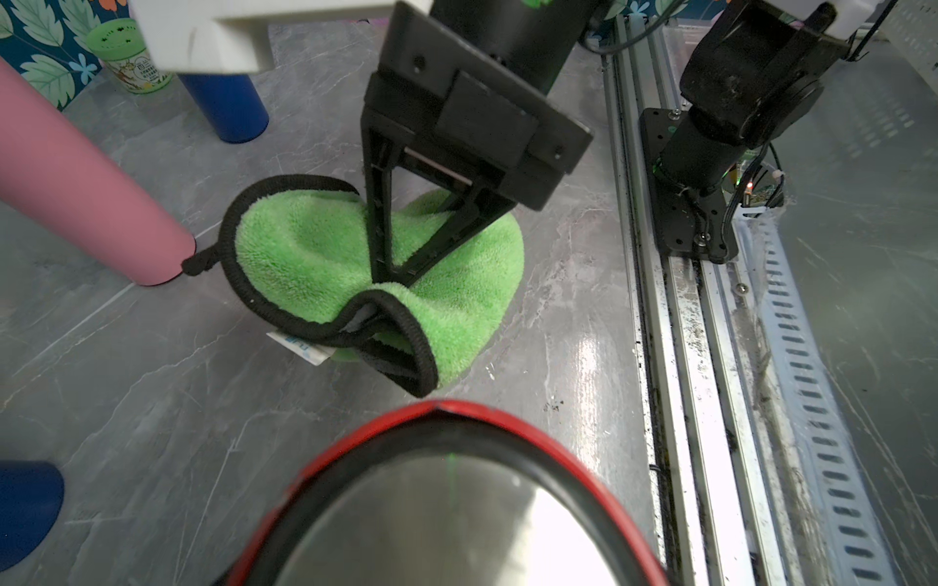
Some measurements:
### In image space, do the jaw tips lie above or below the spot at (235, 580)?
Above.

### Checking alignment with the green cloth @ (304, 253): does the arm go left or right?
Left.

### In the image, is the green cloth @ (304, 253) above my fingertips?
Yes.

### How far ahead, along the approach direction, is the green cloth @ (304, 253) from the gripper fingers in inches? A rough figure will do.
3 inches.

